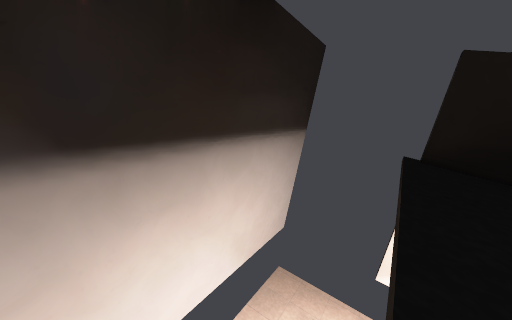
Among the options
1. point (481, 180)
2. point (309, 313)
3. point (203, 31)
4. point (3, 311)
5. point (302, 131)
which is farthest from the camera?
point (309, 313)

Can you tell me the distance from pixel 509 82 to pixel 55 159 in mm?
3103

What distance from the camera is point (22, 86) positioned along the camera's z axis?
75.5cm

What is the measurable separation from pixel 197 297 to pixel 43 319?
47.46 inches

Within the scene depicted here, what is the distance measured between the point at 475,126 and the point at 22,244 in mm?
3132

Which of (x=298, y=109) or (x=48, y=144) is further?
(x=298, y=109)

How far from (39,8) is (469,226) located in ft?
5.933

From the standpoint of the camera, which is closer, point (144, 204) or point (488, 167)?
point (144, 204)

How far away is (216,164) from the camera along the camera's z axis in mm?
1718

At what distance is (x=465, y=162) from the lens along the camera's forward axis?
218.9 centimetres

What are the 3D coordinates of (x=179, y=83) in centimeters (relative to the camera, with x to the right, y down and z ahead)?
(-40.1, -40.1, 124.8)

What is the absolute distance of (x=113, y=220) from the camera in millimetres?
1159

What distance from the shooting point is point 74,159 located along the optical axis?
0.939 m

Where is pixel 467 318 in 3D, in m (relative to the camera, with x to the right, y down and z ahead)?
(0.480, 0.360, 0.541)

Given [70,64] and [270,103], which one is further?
[270,103]

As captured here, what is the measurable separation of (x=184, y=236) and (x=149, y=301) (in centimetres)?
44.7

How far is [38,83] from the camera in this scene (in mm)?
784

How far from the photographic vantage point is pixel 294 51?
2211 millimetres

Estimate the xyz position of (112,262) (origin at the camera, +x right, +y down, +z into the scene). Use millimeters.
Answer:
(-738, 527, 1224)

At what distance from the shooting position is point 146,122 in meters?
1.154

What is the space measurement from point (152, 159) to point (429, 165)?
8.125 feet

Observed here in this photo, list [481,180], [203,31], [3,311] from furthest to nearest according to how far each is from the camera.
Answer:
[481,180] > [203,31] > [3,311]

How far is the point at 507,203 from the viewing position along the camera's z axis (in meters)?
1.507
